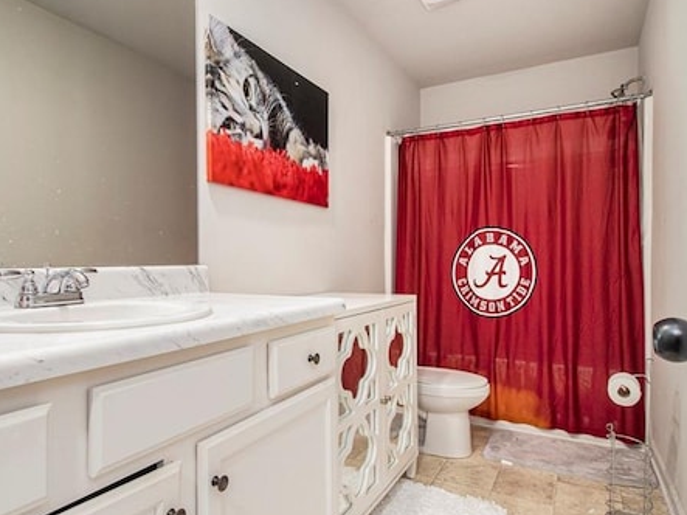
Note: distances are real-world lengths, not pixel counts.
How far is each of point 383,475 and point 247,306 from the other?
3.37ft

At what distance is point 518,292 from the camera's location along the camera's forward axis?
8.71 ft

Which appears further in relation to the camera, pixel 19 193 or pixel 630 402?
pixel 630 402

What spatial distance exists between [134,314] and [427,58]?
8.63 feet

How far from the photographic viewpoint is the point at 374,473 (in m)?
1.65

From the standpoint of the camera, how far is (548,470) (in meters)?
2.17

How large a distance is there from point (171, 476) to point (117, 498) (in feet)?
0.35

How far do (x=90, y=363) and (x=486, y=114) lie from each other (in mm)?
3296

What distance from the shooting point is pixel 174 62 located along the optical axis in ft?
4.72

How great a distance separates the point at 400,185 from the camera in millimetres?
2962

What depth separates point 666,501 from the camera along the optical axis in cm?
188

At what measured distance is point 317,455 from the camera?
1160 millimetres

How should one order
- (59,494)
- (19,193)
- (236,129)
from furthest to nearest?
(236,129) > (19,193) > (59,494)

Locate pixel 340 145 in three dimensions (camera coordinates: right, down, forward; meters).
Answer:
(-0.03, -0.58, 2.42)

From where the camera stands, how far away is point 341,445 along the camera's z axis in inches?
57.0

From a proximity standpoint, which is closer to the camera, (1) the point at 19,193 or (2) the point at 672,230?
(1) the point at 19,193

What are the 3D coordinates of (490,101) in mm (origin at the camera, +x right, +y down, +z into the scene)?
(1014, -1080, 3338)

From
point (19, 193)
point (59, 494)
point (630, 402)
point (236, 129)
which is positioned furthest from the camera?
point (630, 402)

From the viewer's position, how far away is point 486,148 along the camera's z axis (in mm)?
2745

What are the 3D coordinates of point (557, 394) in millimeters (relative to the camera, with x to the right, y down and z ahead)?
(1166, 760, 2561)

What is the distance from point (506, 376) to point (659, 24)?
1817mm

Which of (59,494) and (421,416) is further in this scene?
(421,416)

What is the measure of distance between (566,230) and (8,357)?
262 cm
